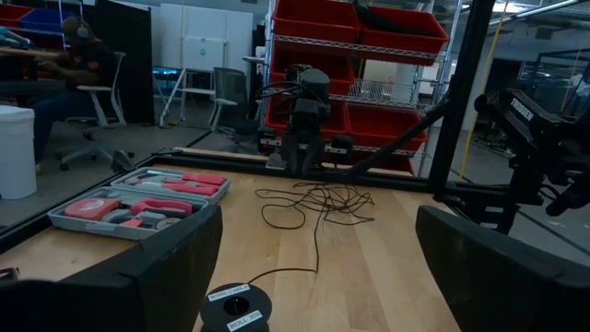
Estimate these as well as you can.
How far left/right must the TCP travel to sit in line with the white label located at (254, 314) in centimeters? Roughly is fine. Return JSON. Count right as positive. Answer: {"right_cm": -5}
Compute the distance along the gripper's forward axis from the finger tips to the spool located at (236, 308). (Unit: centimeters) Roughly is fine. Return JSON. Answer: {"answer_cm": 13}
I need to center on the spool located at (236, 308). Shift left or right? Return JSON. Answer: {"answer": "left"}
